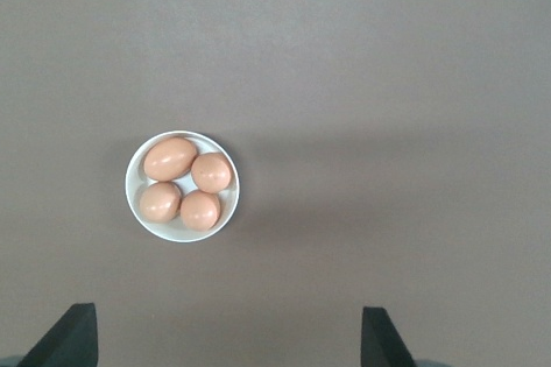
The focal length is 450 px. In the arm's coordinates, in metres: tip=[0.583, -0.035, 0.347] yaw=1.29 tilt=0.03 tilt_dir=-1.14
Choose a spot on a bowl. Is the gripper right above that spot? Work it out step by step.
Bowl: pixel (181, 186)
Going straight down, the gripper lands at: (258, 163)
Gap right in the picture ≈ -0.086 m
Gap up in the picture ≈ -0.023 m
Picture right, in the arm's axes = (cos(yaw), sin(yaw)) = (cos(1.29), sin(1.29)) = (0.277, 0.961)
Picture up, in the arm's axes = (-sin(yaw), cos(yaw)) = (-0.961, 0.277)
Move = gap right × picture right + gap up × picture up = -0.086 × (0.277, 0.961) + (-0.023) × (-0.961, 0.277) = (-0.002, -0.089) m
New position = tip + move = (0.583, -0.035) + (-0.002, -0.089) = (0.581, -0.124) m
Distance to move = √((-0.002)² + (-0.089)²) = 0.089 m
Lined up (within 0.02 m)? 0.089 ≥ 0.02, so no
